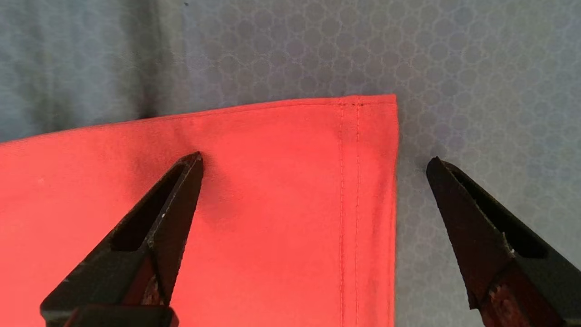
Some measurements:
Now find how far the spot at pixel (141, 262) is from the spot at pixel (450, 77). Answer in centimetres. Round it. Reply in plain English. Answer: The spot at pixel (450, 77) and the spot at pixel (141, 262) are 12 centimetres apart.
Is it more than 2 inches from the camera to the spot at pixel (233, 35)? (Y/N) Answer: Y
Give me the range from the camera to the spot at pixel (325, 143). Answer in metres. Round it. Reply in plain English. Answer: In camera coordinates, the spot at pixel (325, 143) has a depth of 0.12 metres.
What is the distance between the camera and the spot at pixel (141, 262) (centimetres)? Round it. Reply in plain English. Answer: The spot at pixel (141, 262) is at a depth of 7 centimetres.
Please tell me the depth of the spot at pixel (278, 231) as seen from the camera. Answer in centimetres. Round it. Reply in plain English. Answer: Relative to the camera, the spot at pixel (278, 231) sits at a depth of 13 centimetres.
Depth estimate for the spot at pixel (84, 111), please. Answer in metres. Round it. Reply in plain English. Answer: From the lens, the spot at pixel (84, 111) is about 0.11 metres away.
